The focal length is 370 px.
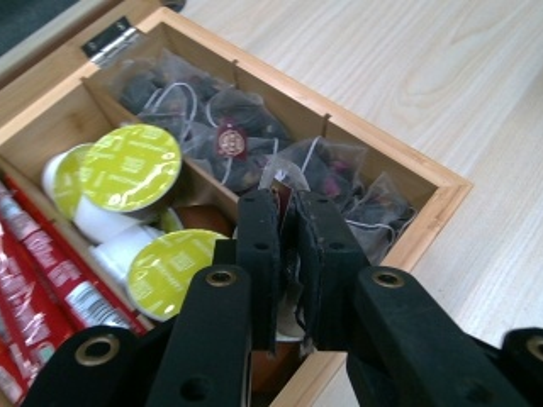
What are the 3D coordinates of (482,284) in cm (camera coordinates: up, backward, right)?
(-5.0, -23.4, 13.1)

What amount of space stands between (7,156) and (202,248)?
0.14 m

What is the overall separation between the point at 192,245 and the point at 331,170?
90 mm

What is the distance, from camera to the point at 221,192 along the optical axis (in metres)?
0.19

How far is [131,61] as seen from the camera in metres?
0.24

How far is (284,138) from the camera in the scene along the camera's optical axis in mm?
235

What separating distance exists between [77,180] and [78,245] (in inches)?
2.27

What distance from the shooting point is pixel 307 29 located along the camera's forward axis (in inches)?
13.49

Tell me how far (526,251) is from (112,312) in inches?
9.77

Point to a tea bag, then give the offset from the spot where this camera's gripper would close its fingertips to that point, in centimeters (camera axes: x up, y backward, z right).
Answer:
[282, 173], offset (1.9, -3.1, 0.1)

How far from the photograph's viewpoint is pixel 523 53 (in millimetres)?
317

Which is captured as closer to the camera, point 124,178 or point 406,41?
point 124,178

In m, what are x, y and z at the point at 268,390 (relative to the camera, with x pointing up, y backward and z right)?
(-0.086, -0.169, -0.001)

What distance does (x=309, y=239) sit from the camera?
0.09 metres

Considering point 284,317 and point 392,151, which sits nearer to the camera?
point 284,317

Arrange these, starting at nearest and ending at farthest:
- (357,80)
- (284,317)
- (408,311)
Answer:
(408,311)
(284,317)
(357,80)

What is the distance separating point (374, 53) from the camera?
12.81 inches

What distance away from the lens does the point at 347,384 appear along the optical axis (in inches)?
8.33
